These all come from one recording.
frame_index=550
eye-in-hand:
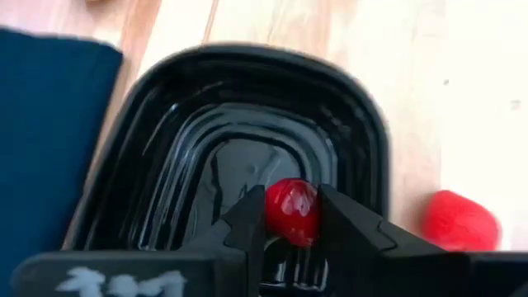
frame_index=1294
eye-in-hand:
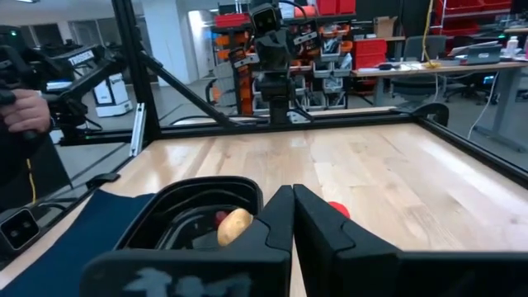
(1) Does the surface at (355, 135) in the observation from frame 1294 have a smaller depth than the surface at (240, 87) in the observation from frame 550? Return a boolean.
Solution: false
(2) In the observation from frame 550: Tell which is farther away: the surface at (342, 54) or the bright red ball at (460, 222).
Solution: the surface at (342, 54)
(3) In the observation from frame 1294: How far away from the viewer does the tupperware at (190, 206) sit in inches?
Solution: approx. 15.5 in
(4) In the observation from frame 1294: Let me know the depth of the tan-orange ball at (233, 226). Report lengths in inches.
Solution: approx. 12.5 in
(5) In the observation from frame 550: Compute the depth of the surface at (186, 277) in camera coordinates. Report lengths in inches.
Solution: approx. 1.4 in
